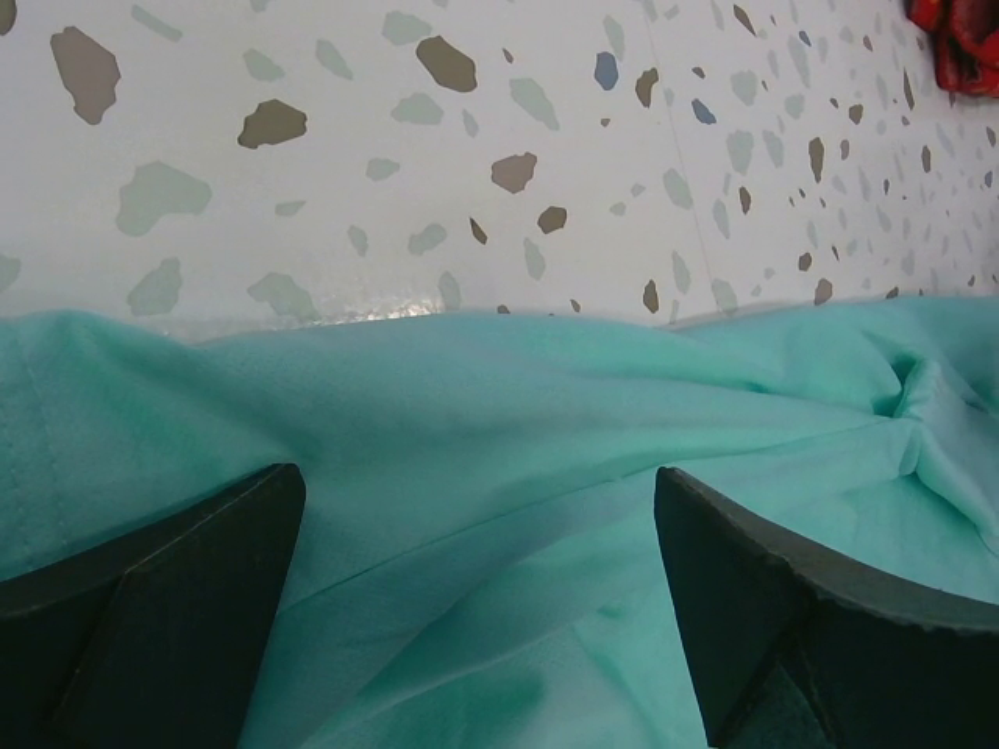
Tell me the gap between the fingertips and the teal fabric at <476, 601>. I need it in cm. Around 4.5 cm
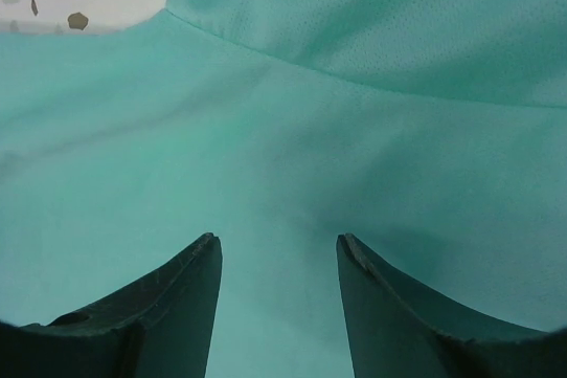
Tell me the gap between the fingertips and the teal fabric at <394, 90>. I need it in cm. Around 7.0 cm
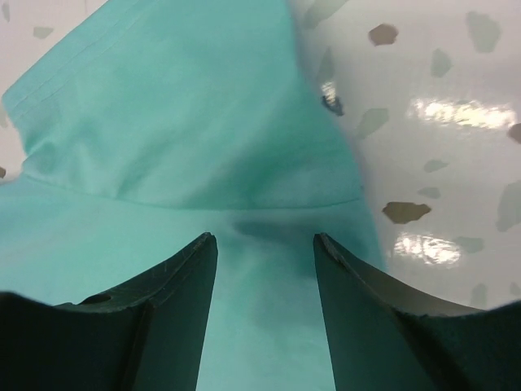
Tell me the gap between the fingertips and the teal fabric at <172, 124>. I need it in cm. Around 7.2 cm
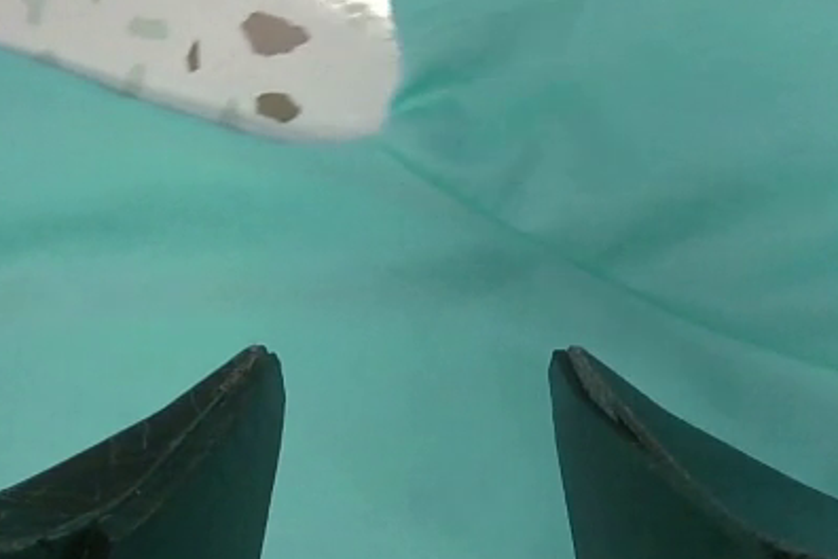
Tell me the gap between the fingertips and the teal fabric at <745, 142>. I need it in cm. Around 10.6 cm
